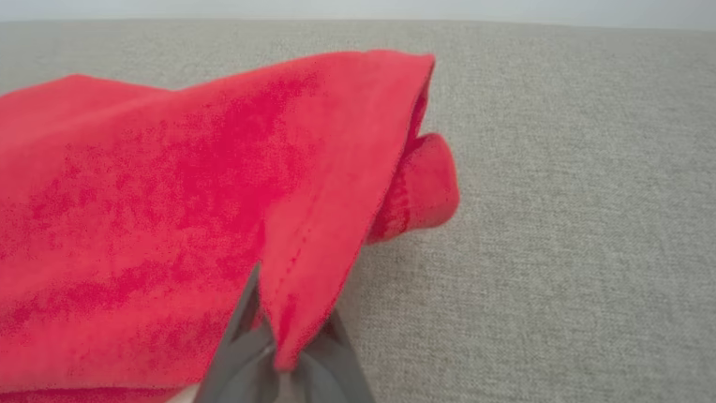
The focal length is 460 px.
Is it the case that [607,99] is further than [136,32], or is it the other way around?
[136,32]

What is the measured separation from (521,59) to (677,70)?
7.7cm

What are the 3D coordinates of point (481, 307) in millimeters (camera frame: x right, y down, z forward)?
(40, 35, 151)

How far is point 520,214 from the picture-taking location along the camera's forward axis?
18.0 centimetres

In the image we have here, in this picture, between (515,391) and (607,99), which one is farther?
(607,99)

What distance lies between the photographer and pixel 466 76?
10.08 inches

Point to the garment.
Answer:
(29,244)

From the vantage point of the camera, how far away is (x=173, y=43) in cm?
30.6

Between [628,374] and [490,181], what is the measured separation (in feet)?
0.28

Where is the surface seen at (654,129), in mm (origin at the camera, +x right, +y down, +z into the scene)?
(130, -31, 220)

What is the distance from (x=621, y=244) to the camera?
170 millimetres

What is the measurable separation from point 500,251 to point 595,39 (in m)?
0.19

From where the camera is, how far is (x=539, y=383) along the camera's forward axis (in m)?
0.13

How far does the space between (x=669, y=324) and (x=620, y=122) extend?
10.7 centimetres

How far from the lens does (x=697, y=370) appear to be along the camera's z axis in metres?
0.14

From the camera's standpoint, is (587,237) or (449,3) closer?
(587,237)

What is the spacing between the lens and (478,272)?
160mm

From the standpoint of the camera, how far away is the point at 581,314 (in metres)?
0.15
